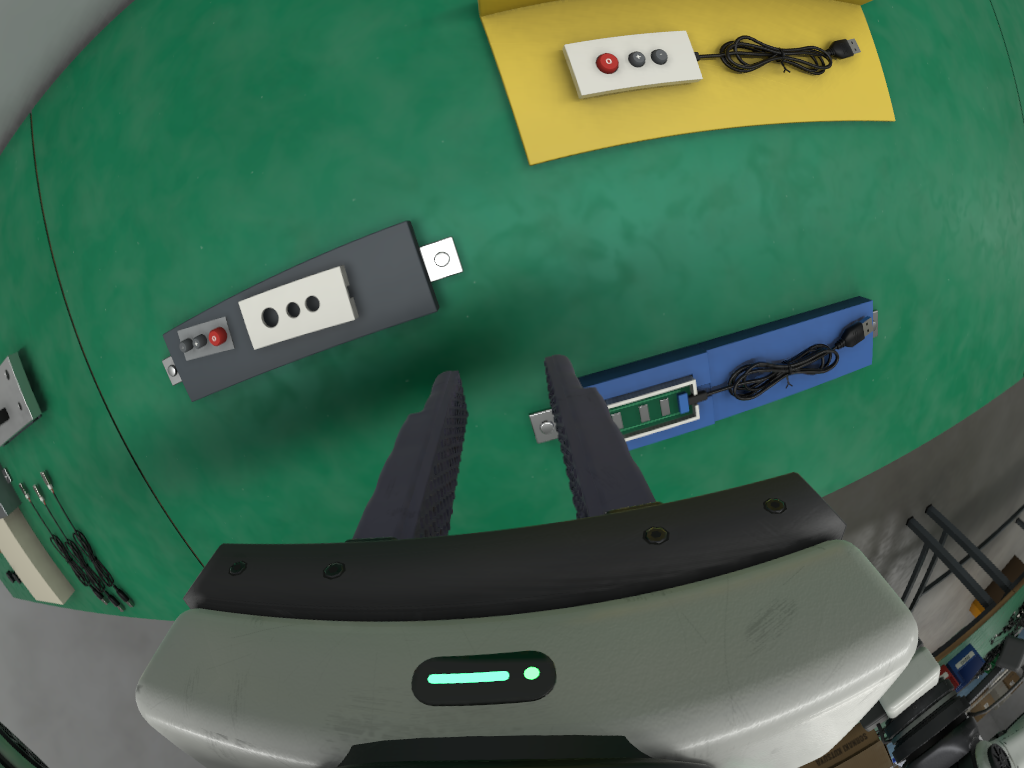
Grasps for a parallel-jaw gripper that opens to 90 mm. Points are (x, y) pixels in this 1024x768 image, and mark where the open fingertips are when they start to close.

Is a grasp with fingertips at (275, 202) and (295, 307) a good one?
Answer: No

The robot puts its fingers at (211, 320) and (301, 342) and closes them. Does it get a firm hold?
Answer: No

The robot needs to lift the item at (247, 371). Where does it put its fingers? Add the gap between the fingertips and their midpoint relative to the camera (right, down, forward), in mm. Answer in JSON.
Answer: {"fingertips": [[273, 259], [315, 368]], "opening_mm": 82, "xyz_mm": [-149, -47, 268]}

